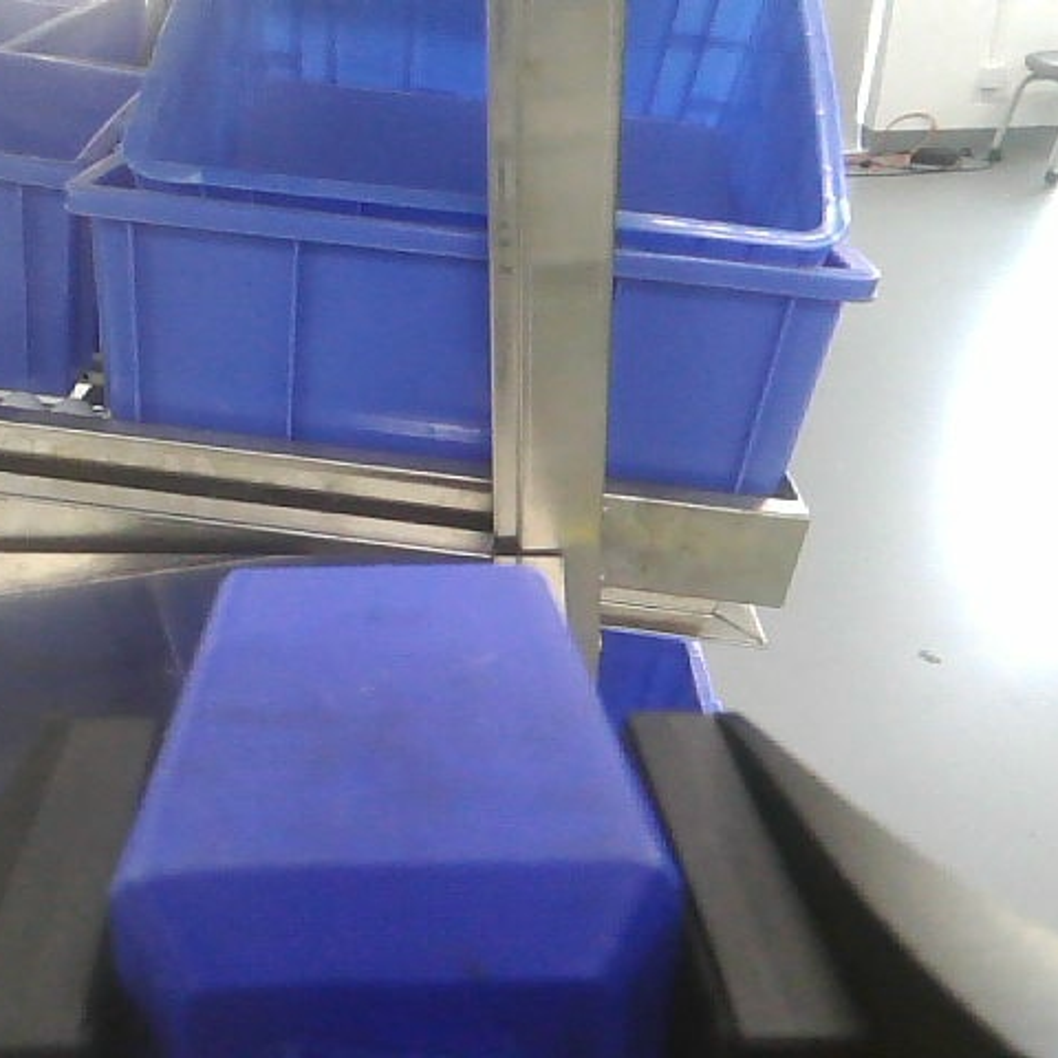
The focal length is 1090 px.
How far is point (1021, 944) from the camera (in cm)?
7.1
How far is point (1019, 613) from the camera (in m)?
1.80
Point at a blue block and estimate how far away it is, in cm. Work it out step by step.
Pixel: (400, 849)
Edge pixels: (142, 812), (651, 812)
Size in pixels = 651 - 142 = 509 px
Actual size ≈ 3.9 cm
Depth = focal length × actual size / size in pixels = 1090 × 3.9 / 509 = 8.4 cm
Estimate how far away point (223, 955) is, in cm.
7.8
